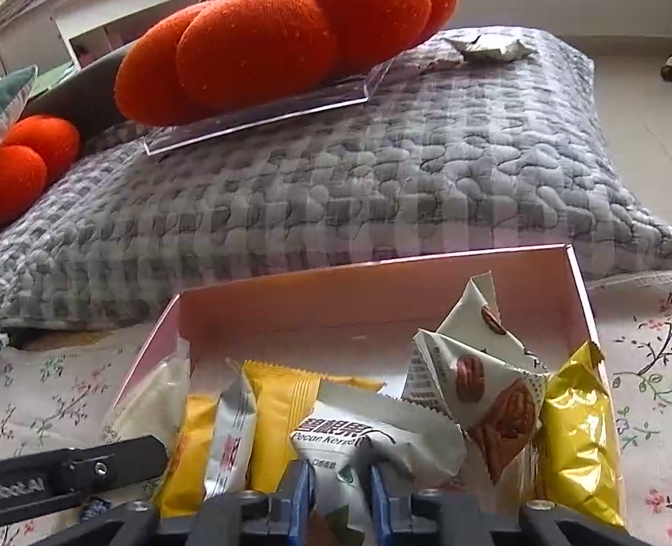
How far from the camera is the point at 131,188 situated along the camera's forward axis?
461mm

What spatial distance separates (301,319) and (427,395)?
16.8 centimetres

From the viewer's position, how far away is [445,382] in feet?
0.529

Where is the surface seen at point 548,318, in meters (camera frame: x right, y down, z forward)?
(0.122, 0.023, 0.270)

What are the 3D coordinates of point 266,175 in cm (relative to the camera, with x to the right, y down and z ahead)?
(-5.3, -7.6, 38.2)

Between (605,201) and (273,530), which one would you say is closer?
(273,530)

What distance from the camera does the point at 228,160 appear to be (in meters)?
0.435

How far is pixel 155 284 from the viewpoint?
1.291 ft

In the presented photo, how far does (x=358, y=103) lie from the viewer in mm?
456

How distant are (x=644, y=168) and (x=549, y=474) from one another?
3.742 ft

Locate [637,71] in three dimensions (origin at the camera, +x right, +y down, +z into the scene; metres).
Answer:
(1.150, -0.837, 1.585)

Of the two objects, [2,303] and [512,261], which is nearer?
[512,261]

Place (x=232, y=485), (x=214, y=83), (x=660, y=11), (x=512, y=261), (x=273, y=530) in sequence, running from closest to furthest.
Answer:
(x=273, y=530), (x=232, y=485), (x=512, y=261), (x=214, y=83), (x=660, y=11)

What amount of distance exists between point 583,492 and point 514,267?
155 millimetres

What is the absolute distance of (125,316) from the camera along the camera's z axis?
16.20 inches

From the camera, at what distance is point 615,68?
1.648 meters

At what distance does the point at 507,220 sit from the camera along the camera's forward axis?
0.972ft

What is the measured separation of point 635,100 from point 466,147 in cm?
143.6

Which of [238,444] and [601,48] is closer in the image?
[238,444]

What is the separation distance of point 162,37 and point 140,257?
0.742ft

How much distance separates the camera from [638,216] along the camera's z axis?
28.6 centimetres

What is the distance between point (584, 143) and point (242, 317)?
0.283 meters

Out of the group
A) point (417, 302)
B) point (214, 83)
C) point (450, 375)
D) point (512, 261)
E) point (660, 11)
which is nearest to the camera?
point (450, 375)
